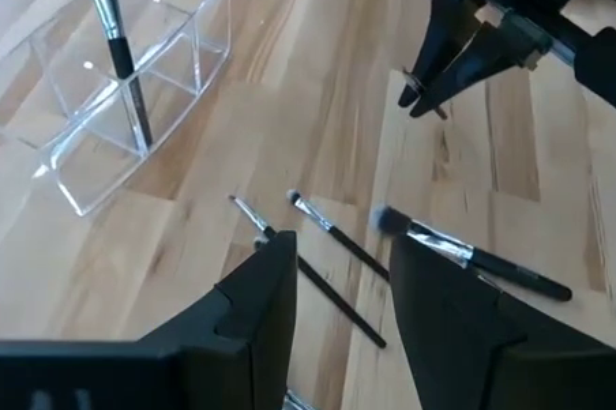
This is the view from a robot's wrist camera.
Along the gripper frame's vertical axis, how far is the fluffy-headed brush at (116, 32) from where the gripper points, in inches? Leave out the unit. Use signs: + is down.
-1.9
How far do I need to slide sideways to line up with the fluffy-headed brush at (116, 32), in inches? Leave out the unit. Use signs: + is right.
-5.4
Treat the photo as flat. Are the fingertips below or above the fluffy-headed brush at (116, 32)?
below
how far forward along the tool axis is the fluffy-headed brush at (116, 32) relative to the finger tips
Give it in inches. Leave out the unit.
7.9
